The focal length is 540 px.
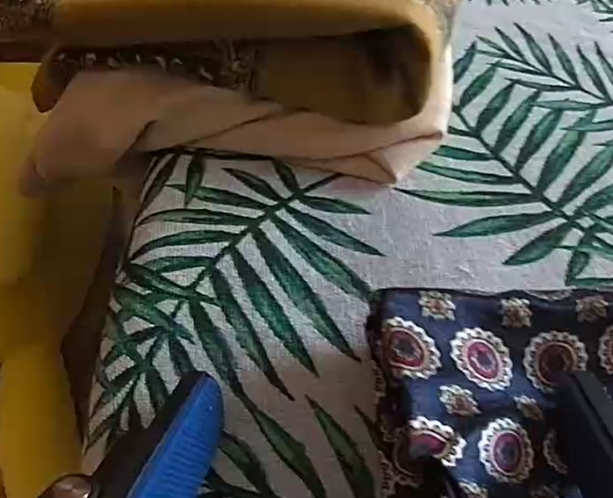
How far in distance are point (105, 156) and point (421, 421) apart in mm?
133

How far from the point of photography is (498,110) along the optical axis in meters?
0.183

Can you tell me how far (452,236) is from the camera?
0.497 feet

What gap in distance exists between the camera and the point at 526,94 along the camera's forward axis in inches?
7.39

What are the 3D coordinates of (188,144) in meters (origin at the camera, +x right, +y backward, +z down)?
(-0.039, -0.172, -0.034)

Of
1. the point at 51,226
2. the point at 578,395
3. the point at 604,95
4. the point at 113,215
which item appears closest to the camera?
the point at 578,395

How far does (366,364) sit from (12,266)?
0.781 ft

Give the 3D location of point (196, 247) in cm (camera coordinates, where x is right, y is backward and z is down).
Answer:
(-3.1, -15.1, 0.0)

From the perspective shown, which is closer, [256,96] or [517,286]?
[517,286]

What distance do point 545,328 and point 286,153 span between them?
0.314 feet

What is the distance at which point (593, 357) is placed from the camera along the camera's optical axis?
103 millimetres

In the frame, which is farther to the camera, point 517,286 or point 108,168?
point 108,168

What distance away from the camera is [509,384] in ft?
0.330

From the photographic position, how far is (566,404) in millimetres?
93

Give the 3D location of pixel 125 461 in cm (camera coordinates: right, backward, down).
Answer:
(-3.2, -8.5, 3.6)

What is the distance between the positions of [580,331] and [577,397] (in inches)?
0.79

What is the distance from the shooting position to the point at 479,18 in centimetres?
22.0

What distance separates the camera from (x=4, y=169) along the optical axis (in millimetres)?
273

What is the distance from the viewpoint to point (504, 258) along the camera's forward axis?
0.146 metres

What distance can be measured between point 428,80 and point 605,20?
150 mm

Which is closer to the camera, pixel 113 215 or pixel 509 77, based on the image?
pixel 509 77

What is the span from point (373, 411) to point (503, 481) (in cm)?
3.9

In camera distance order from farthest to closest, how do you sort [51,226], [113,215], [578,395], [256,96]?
[113,215] > [51,226] > [256,96] > [578,395]
